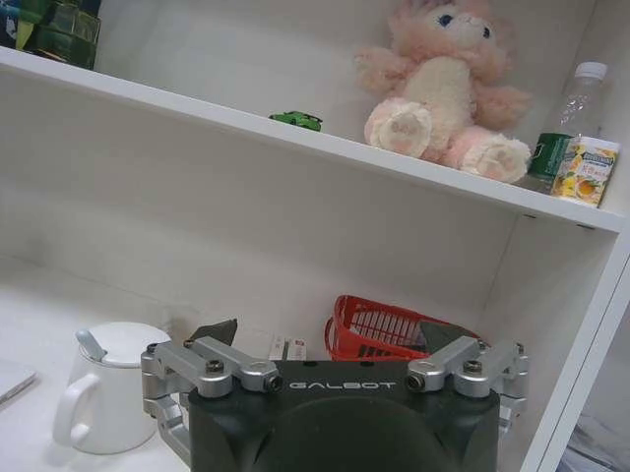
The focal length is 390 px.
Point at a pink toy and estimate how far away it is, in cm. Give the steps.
Position in the image: (443, 113)
Endpoints: (371, 91), (519, 91)
Size in pixels = 519 - 371 = 148 px
Physical size ≈ 19.8 cm
Depth = focal length · physical size / size in pixels = 390 · 19.8 / 148 = 52.2 cm
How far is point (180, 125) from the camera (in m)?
0.66
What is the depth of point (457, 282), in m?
0.67
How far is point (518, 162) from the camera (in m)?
0.44
